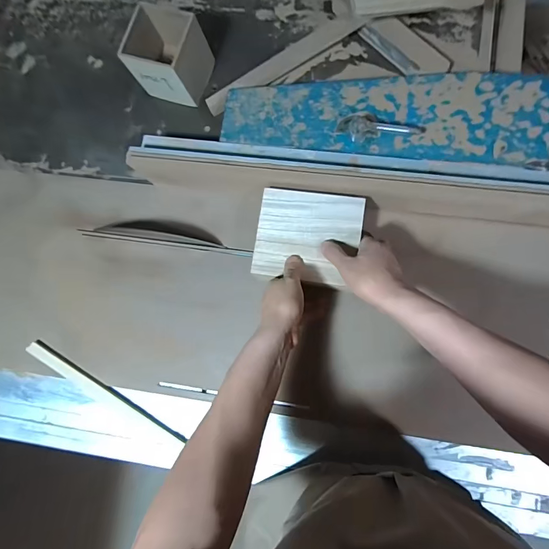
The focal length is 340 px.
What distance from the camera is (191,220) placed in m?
0.607

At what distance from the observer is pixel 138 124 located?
67.0cm

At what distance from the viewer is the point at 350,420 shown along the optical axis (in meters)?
0.546

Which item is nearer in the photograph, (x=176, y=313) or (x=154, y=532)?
(x=154, y=532)

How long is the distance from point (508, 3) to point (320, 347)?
74.9 cm

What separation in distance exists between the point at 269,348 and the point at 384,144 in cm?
37.4

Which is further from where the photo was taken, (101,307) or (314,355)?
(101,307)

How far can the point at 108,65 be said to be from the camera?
709 mm

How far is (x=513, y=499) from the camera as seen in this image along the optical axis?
0.477 metres

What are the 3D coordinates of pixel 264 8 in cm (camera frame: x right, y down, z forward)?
(-1.6, -51.1, 66.2)

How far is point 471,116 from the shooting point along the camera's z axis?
1.688ft

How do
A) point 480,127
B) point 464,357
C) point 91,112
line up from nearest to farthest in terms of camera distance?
point 464,357
point 480,127
point 91,112

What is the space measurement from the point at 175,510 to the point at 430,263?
1.524 ft

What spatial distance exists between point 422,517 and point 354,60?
696 millimetres

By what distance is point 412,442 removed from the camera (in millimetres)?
516

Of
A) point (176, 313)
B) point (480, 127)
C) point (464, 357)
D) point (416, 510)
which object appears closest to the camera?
point (416, 510)

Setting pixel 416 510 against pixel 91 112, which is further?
pixel 91 112

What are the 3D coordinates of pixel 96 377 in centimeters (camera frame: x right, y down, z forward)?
(-30.6, 18.0, 62.1)

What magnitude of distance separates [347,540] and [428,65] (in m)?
0.690

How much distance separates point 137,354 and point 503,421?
1.854ft

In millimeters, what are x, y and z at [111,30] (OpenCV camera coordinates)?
(-321, -487, 719)

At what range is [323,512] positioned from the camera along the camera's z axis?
1.005 ft

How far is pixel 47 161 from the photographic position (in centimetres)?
70.0
